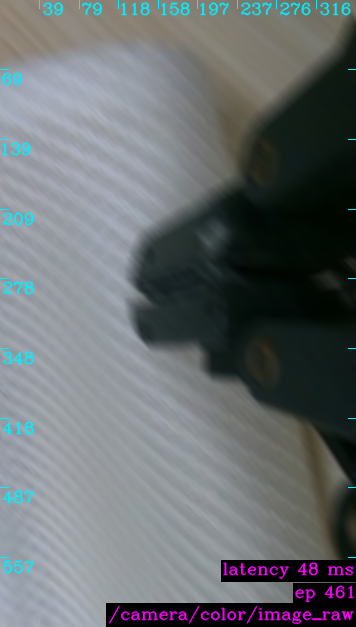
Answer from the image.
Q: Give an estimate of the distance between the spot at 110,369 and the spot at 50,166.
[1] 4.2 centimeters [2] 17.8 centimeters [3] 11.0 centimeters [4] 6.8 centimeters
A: [1]
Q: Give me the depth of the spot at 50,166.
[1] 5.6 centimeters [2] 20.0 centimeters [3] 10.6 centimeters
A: [3]
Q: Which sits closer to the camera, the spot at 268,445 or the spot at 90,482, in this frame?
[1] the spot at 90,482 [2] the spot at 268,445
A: [2]
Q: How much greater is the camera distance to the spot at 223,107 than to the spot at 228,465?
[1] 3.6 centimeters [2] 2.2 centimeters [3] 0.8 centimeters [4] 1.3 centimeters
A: [1]
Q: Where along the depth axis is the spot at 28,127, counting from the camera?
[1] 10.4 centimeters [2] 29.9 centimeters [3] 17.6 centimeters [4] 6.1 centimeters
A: [1]
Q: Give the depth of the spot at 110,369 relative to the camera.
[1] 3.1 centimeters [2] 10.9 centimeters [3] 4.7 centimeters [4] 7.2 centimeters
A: [2]
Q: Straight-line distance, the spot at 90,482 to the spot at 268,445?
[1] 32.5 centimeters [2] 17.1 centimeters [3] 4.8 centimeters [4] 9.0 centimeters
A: [3]
